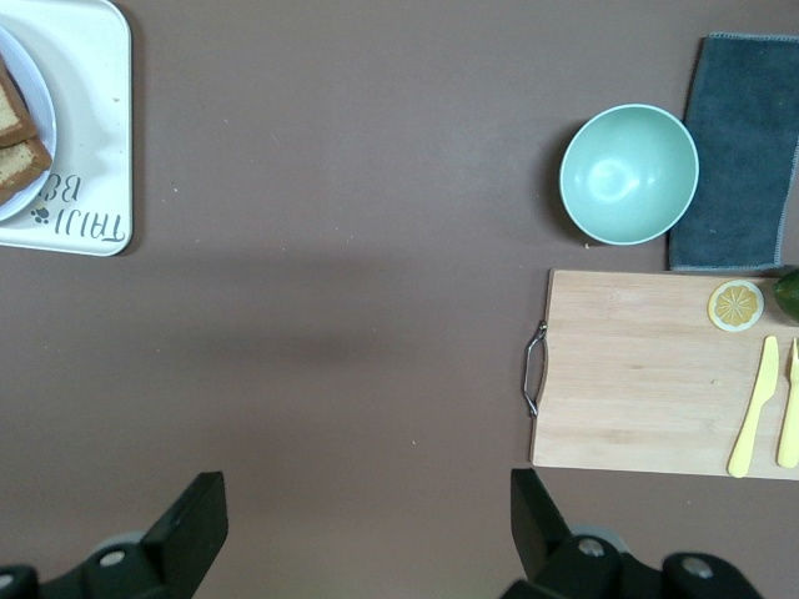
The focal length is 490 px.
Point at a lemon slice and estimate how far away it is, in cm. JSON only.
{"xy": [735, 306], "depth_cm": 52.9}
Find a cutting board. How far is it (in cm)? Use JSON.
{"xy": [637, 374], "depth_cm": 55.1}
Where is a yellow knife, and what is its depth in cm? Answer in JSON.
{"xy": [753, 407], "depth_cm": 55.4}
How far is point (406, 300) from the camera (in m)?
0.550
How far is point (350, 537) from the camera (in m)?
0.610
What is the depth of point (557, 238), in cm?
53.4
